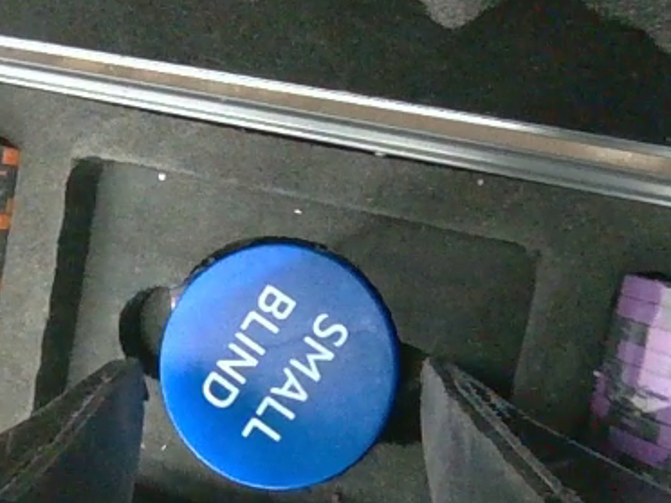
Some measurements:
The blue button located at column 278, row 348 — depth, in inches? The blue button located at column 278, row 348 sits about 6.0 inches away.
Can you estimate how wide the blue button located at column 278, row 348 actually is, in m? 0.048 metres, roughly.
